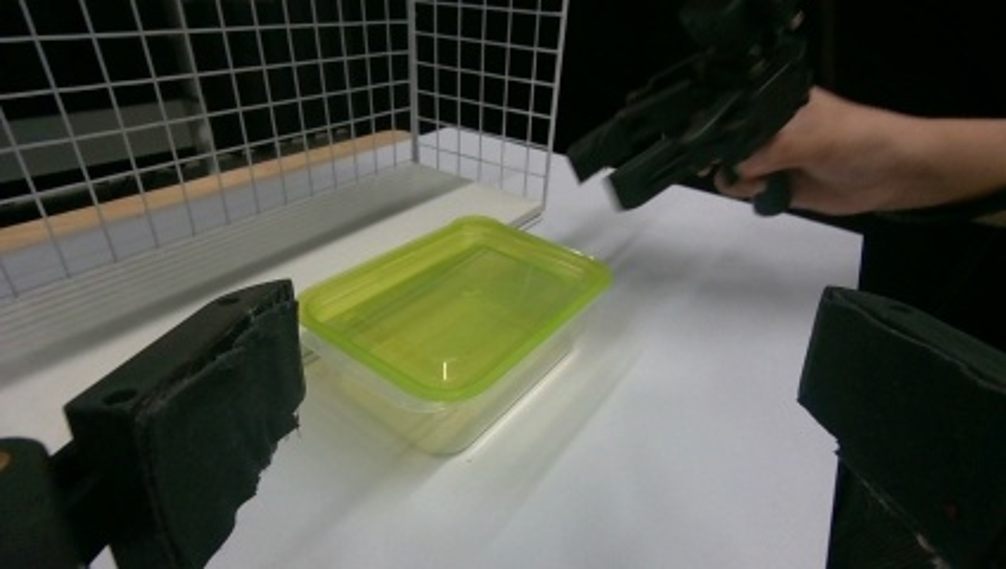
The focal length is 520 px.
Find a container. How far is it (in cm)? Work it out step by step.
Pixel: (459, 311)
Endpoints: (355, 400), (529, 235)
Size in the image = √((529 − 355)² + (400 − 235)²) = 240 px
True size ≈ 14.1 cm
Depth = focal length × true size / size in the image = 520 × 14.1 / 240 = 30.6 cm
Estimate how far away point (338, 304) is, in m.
0.27
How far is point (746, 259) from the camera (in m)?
0.43
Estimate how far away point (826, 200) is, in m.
0.33
